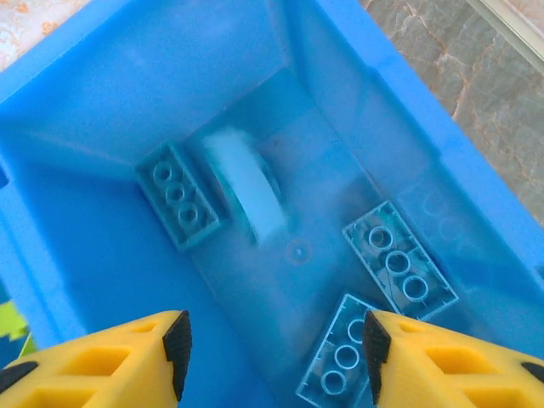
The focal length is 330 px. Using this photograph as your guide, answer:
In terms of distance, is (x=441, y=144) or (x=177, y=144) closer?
(x=441, y=144)

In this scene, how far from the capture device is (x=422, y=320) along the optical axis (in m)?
0.181

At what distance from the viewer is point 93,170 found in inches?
7.17

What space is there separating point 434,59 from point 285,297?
0.183 metres

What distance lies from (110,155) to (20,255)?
0.291 feet

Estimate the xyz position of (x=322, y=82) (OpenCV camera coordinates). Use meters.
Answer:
(0.025, -0.064, 0.179)

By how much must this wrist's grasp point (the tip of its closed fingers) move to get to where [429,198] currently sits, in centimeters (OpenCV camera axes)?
(6.3, -3.6, 4.2)

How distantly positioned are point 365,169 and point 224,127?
9.9 centimetres

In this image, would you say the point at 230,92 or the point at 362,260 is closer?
the point at 362,260

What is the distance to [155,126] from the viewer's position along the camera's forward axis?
7.98 inches

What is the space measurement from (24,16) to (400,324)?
337 mm

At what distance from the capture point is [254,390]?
0.635 feet

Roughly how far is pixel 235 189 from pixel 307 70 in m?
0.082

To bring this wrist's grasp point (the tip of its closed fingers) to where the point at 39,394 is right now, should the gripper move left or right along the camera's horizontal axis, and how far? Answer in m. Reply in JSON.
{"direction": "left", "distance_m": 0.041}

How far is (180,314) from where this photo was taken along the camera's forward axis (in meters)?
0.087

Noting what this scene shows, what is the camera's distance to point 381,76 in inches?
4.34

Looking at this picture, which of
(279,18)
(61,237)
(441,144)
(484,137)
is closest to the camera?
(441,144)

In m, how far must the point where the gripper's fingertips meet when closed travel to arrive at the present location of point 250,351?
0.137

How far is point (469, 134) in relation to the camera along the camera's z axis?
0.207m

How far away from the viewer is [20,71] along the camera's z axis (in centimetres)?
13.3

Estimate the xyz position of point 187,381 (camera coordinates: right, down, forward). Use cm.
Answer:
(-3.9, 8.0, 14.6)

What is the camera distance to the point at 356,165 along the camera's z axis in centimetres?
21.2

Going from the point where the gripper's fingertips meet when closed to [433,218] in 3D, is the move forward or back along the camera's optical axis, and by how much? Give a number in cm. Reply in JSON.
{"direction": "forward", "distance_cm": 5.3}

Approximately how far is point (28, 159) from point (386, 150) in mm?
156

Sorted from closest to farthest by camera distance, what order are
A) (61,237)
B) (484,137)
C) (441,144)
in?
(441,144)
(61,237)
(484,137)

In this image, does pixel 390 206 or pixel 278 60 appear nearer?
pixel 390 206

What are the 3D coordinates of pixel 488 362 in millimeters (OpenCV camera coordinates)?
(41, 31, 64)
